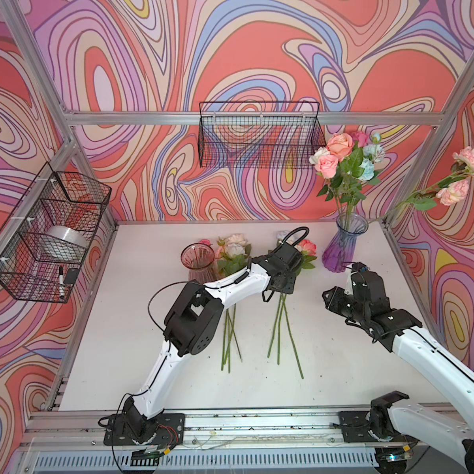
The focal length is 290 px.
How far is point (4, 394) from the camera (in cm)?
69.2
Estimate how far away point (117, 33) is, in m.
0.768
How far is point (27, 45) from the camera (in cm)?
74.5
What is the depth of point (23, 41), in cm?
73.9
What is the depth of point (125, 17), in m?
0.743
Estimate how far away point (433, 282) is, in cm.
101.5
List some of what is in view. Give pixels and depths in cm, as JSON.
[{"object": "salmon pink rose stem", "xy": [340, 145], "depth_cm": 77.9}, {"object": "pale pink rose bunch", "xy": [469, 162], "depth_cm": 67.1}, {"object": "hot pink rose stem", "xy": [361, 139], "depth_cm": 88.1}, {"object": "silver tape roll", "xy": [61, 236], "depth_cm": 75.1}, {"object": "aluminium base rail", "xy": [304, 440], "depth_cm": 73.8}]
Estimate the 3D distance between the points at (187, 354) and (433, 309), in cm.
89.4
